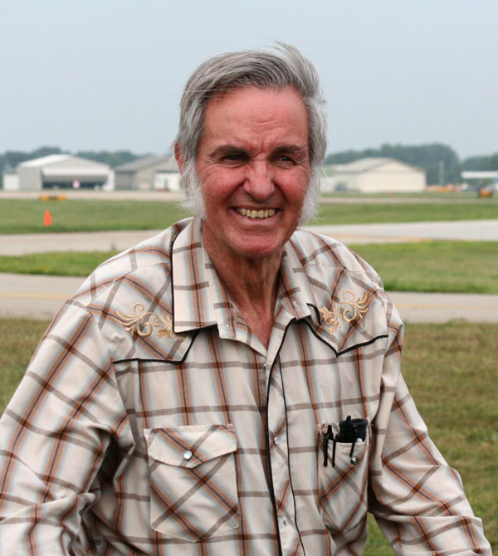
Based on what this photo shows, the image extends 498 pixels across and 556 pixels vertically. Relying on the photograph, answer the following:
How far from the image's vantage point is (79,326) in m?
1.80

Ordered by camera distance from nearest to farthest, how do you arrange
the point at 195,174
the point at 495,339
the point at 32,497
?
1. the point at 32,497
2. the point at 195,174
3. the point at 495,339

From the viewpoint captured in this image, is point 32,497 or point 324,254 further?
point 324,254

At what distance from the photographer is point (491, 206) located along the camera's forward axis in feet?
171

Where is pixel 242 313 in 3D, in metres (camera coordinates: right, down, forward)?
(-0.01, 0.08, 2.02)

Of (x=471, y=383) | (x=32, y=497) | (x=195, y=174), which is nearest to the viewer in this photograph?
(x=32, y=497)

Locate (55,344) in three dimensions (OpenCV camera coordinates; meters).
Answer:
(-0.36, 0.13, 1.77)

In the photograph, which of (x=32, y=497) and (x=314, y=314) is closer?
(x=32, y=497)

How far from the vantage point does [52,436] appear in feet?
5.64

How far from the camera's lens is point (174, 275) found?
1979mm

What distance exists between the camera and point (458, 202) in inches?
2405

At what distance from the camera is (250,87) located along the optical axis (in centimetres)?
188

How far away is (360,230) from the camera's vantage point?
25.9 metres

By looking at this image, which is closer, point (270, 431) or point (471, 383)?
point (270, 431)

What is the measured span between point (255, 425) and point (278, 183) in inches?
19.7

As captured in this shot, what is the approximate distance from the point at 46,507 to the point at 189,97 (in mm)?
852

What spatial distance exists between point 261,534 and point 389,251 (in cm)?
1674

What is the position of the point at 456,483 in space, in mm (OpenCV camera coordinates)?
(457, 454, 2088)

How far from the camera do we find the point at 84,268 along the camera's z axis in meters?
14.2

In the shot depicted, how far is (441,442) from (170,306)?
3.72 m

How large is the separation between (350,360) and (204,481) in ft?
1.36

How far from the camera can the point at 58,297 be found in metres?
11.0

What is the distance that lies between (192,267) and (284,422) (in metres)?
0.38
